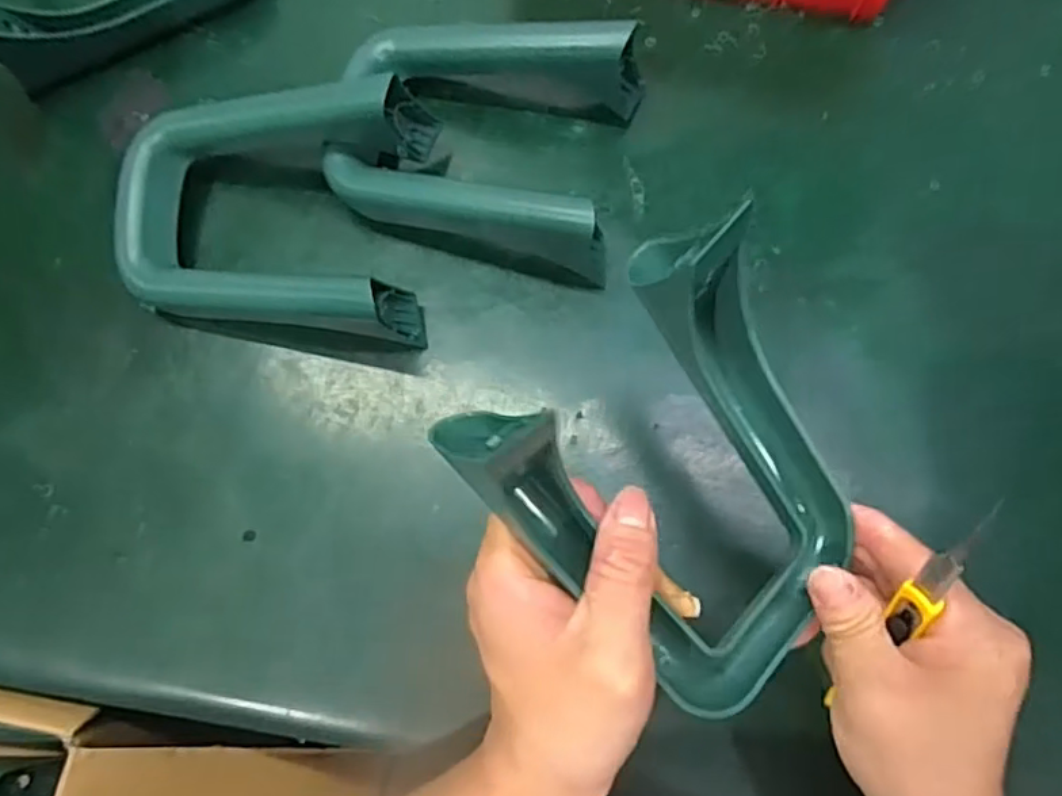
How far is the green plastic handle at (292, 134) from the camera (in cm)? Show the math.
Edge pixels: (124, 155), (431, 153)
Physical span: about 16.3 cm
Span in the image = sqrt((431 - 124)^2 + (155 - 153)^2) = 307 px
Focal length: about 770 px
Depth = focal length * physical span / span in the image = 770 * 16.3 / 307 = 40.9 cm
